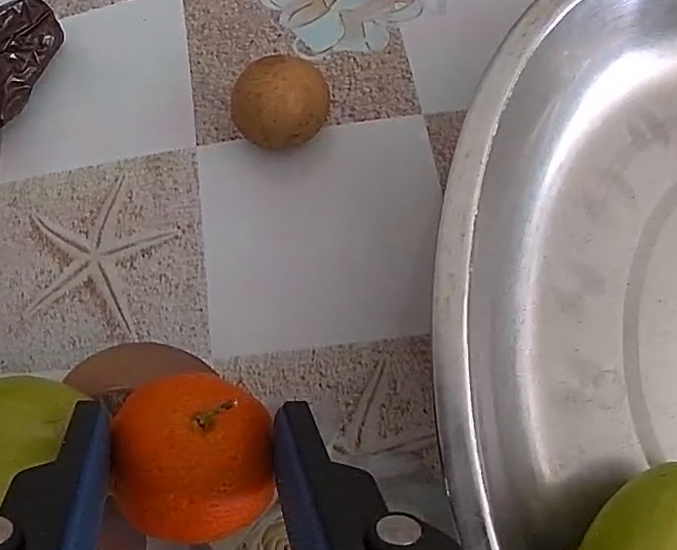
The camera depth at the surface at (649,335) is 0.15 meters.
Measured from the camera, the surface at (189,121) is 0.17 meters away.
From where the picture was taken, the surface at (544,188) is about 0.15 meters away.
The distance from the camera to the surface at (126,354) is 0.15 meters.
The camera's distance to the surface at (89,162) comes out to 0.16 meters.
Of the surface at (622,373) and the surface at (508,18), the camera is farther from the surface at (508,18).
